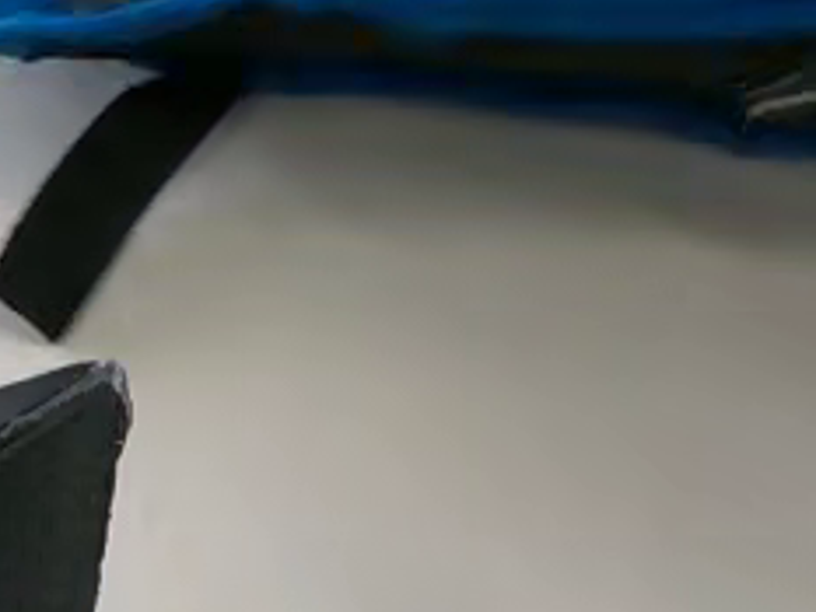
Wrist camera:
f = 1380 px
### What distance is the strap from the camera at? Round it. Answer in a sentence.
It's 21 centimeters away.

